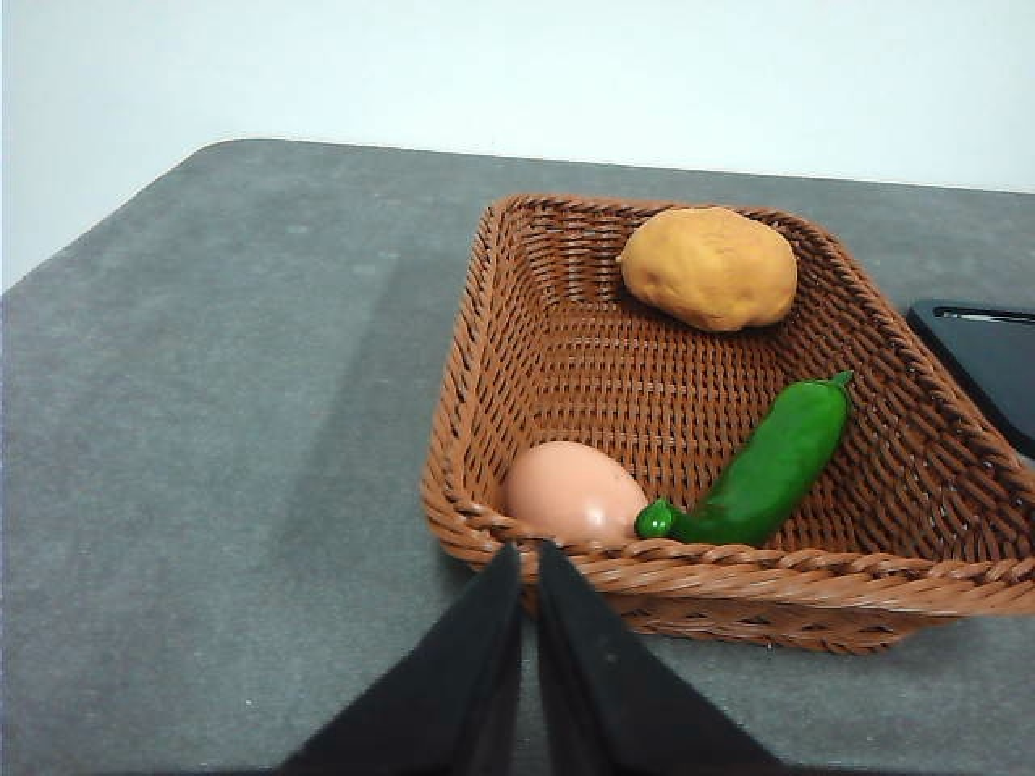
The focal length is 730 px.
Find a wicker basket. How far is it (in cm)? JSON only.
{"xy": [908, 540], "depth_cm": 26.7}
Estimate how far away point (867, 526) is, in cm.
28.5
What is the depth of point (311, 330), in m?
0.41
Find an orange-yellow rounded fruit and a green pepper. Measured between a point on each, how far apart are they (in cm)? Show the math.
Orange-yellow rounded fruit: pixel (713, 267), depth: about 37.4 cm
Green pepper: pixel (785, 453), depth: about 27.8 cm
Offset across the image: about 8.6 cm
Depth offset = 37.4 - 27.8 = 9.6 cm
Straight-line distance = sqrt(offset across the image^2 + depth offset^2) = sqrt(8.6^2 + 9.6^2) = 12.9 cm
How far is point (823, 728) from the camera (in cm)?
23.1
